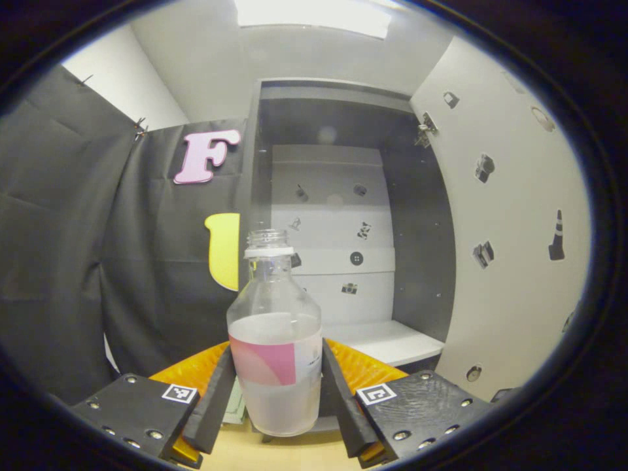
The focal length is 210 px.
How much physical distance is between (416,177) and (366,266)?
1.048 ft

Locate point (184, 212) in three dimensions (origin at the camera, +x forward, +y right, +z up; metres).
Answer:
(0.708, -0.507, 0.105)

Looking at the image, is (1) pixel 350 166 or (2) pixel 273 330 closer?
(2) pixel 273 330

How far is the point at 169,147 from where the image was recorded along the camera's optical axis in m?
0.774

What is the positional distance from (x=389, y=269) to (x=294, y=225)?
0.329 m

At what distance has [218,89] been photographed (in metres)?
1.577

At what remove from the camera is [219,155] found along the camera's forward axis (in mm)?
815

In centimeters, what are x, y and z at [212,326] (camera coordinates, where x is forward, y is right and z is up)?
(62.5, -35.3, -37.8)

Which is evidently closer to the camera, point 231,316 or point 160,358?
point 231,316

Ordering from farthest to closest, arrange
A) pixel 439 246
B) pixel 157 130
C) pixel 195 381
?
pixel 157 130
pixel 439 246
pixel 195 381

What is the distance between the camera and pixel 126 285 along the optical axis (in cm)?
57.0

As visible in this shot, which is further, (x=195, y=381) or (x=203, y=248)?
(x=203, y=248)

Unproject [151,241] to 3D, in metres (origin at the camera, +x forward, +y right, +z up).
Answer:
(0.647, -0.641, -0.024)

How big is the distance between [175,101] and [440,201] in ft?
9.030

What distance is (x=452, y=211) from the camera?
34.0cm

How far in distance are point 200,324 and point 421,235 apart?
0.789 metres

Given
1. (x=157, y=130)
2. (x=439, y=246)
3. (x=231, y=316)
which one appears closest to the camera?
(x=231, y=316)

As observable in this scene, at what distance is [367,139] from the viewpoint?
0.609 metres

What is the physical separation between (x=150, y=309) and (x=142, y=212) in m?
0.471

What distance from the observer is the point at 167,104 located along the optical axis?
1.386 m

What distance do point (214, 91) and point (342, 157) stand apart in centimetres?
210.0

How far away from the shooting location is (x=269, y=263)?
117 millimetres

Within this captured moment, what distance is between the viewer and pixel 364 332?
1.579 feet
